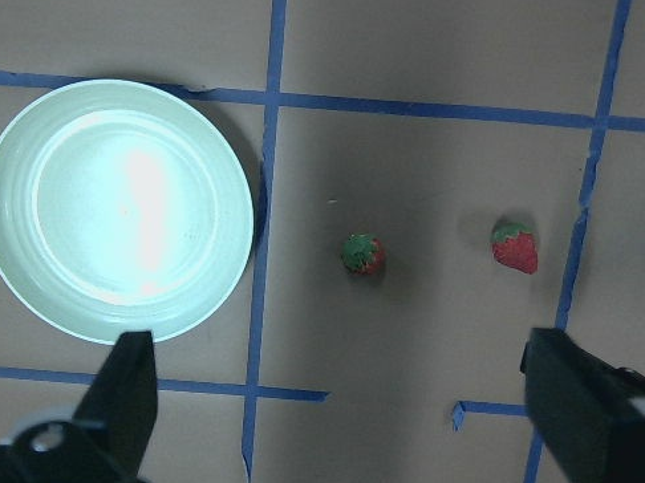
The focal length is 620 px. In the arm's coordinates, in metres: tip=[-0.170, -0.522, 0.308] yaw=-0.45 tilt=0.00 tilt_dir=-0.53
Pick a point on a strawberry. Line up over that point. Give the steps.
Strawberry: pixel (512, 240)
Going straight down, the gripper lands at: (318, 165)
Offset right in the image ≈ 0.137 m
Offset up in the image ≈ -0.052 m
Image right, in the arm's axes = (cos(yaw), sin(yaw)) = (cos(-0.45), sin(-0.45)) = (0.900, -0.435)
Image up, in the arm's axes = (-sin(yaw), cos(yaw)) = (0.435, 0.900)
Move = offset right · image right + offset up · image up = 0.137 · (0.900, -0.435) + (-0.052) · (0.435, 0.900) = (0.101, -0.106) m
Target = tip + move = (-0.170, -0.522) + (0.101, -0.106) = (-0.069, -0.628) m
Length of the move = √(0.101² + (-0.106)²) = 0.146 m
Lined up to begin with (within 0.02 m)? 0.146 ≥ 0.02, so no
